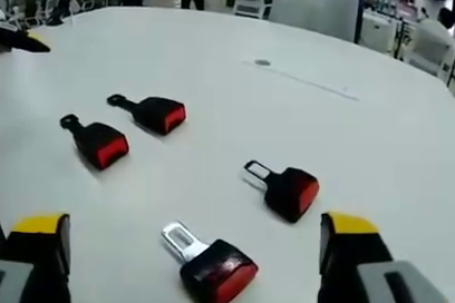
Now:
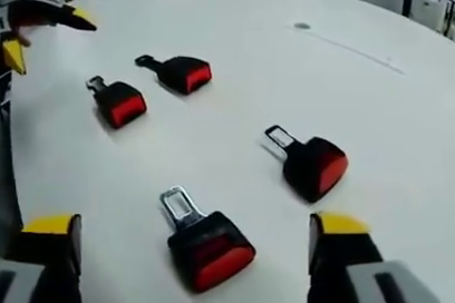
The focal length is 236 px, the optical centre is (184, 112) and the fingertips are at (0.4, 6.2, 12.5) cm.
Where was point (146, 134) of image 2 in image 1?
[131, 174]
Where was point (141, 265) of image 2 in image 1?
[154, 296]
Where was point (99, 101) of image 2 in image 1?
[80, 142]
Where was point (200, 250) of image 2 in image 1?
[212, 273]
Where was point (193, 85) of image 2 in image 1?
[170, 125]
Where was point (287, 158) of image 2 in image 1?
[267, 188]
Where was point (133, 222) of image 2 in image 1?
[137, 257]
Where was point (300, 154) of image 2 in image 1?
[278, 183]
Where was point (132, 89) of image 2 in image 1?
[113, 131]
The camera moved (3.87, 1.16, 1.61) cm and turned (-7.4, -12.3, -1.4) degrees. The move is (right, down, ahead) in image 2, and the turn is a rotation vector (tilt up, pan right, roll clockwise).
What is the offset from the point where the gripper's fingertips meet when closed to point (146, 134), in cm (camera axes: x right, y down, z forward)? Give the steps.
In image 1: (131, 174)
Lens distortion: small
With the camera's turn undone = (131, 174) rotated by (7.4, 12.3, 1.4) degrees = (182, 140)
Disparity in x = 182 − 146 = 36 px
Pixels from centre = 182 − 184 = -2 px
Depth = (focal length × move right − pixels from centre × move ahead) / disparity = (236 × 3.87 − (-2) × 1.61) / 36 = (913.32 − (-3.22)) / 36 = 916.54 / 36 = 25.5 cm
Right of the camera = (x − centre x) × depth / focal length = (146 − 184) × 25.5 / 236 = -4.1 cm
Down from the camera = (y − centre y) × depth / focal length = (134 − 112) × 25.5 / 236 = 2.4 cm
Offset = (right, down, depth) − fingertips = (-4.1, 2.4, 25.5) − (0.4, 6.2, 12.5) = (-4.5, -3.8, 13.0) cm
Would the fingertips close on that exact spot? no
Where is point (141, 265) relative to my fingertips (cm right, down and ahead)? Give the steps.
In image 1: (154, 296)
Lens distortion: large, but it mostly cancels out here
With the camera's turn undone = (154, 296) rotated by (7.4, 12.3, 1.4) degrees = (202, 250)
Disparity in x = 202 − 141 = 61 px
Pixels from centre = 202 − 184 = 18 px
Depth = (focal length × move right − pixels from centre × move ahead) / disparity = (236 × 3.87 − 18 × 1.61) / 61 = (913.32 − 28.98) / 61 = 884.34 / 61 = 14.5 cm
Right of the camera ≈ -3.2 cm
Down from the camera ≈ 11.3 cm
Offset = (right, down, depth) − fingertips = (-3.2, 11.3, 14.5) − (0.4, 6.2, 12.5) = (-3.6, 5.1, 2.0) cm
Would the fingertips close on that exact spot? no
